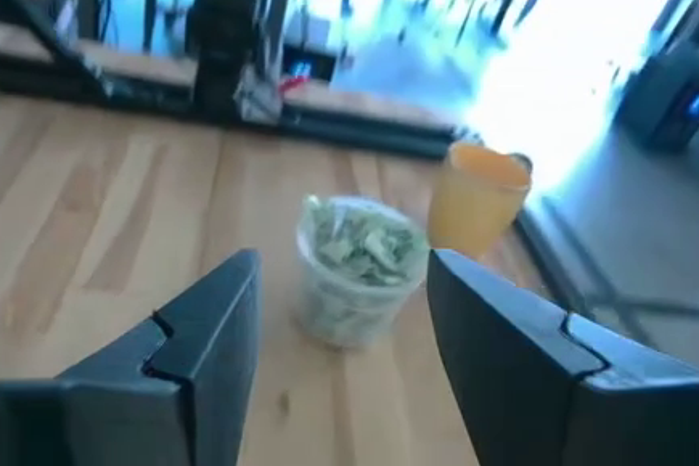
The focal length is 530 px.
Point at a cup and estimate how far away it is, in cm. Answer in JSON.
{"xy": [482, 183], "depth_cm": 47.4}
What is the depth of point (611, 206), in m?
2.500
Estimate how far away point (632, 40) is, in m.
3.899
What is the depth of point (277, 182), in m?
0.588
